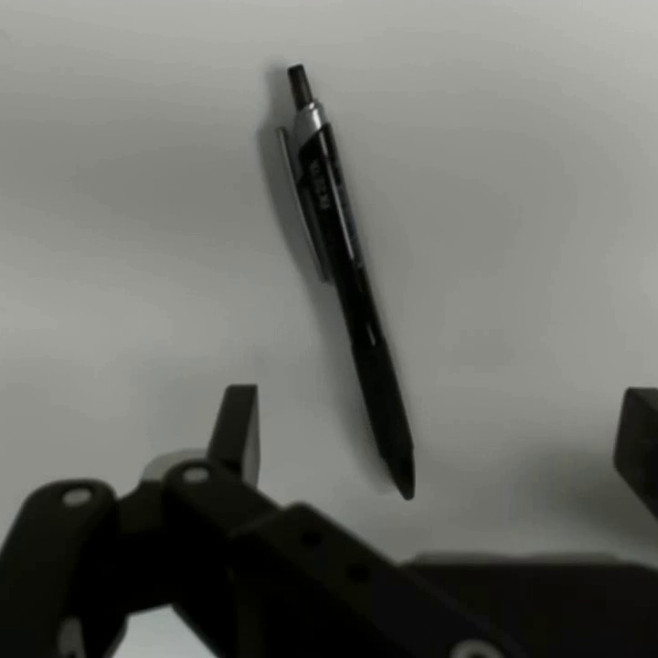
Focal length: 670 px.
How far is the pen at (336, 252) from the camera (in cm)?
21.2
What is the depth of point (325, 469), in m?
0.232
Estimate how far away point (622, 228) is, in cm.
20.1
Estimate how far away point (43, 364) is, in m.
0.218
